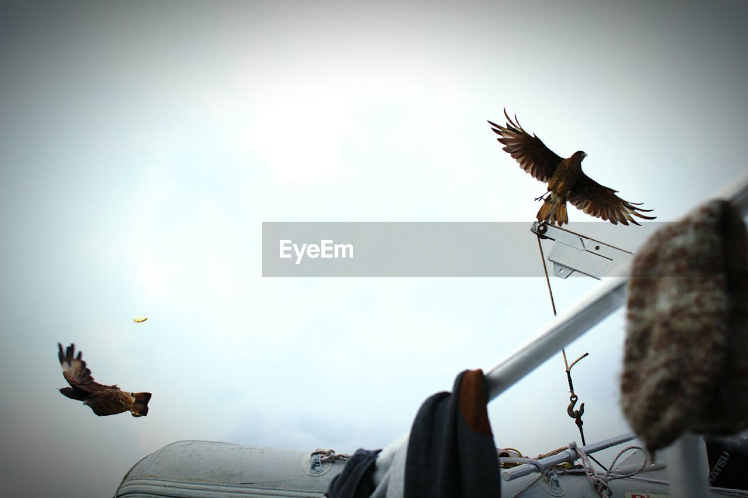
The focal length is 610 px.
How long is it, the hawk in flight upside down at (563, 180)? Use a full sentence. Physically, the hawk in flight upside down at (563, 180) is about 3.1ft in length.
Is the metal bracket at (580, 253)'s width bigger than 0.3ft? Yes
